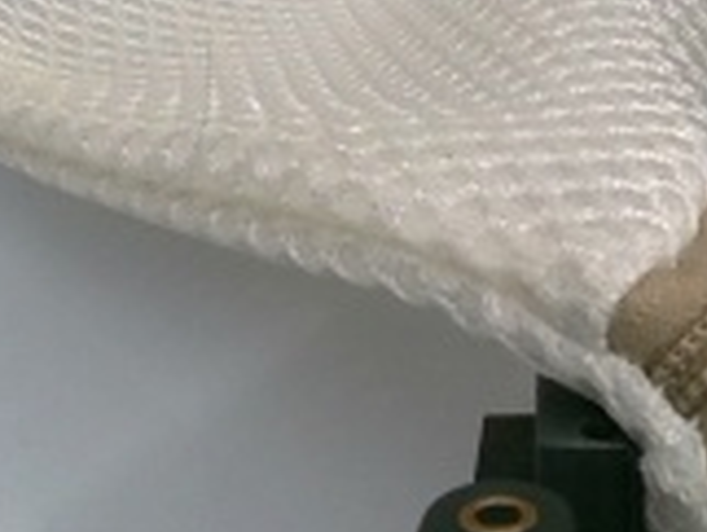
depth from camera for the point at (129, 371)
Round it. Answer in a sentence.

Measured from the camera, the point at (129, 371) is 0.13 meters away.

How much farther away does the point at (138, 235) sit than the point at (445, 217)? Round it. Answer in a sentence.

In this image, the point at (138, 235) is behind the point at (445, 217) by roughly 0.07 meters.

Please give distance of the point at (445, 217) from the point at (498, 507). Round it. Answer in a sentence.

The point at (445, 217) and the point at (498, 507) are 0.02 meters apart.

